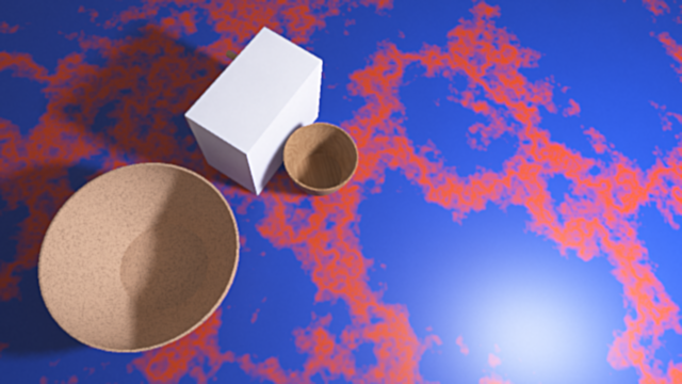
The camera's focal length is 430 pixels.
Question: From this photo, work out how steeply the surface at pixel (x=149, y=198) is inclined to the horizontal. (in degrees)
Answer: 56

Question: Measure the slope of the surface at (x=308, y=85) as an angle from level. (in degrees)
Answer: 89

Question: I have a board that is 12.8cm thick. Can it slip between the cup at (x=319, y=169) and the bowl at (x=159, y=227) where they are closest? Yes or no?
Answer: no

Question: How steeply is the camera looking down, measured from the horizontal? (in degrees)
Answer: 69

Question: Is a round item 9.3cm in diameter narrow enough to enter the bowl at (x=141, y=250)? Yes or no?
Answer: yes

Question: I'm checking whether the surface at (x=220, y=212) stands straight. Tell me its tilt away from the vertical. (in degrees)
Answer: 24

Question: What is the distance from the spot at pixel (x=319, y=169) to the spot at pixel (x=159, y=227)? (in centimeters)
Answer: 16.5

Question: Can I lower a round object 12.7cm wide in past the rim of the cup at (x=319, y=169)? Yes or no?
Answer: no

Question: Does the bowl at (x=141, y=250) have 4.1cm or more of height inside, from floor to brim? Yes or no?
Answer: yes

